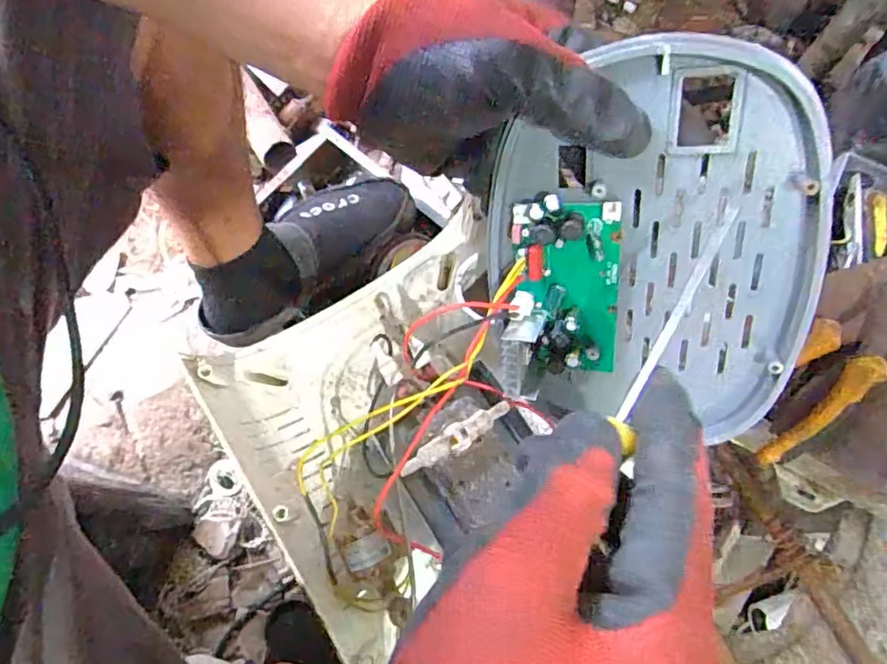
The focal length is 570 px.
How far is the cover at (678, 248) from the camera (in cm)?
27.2
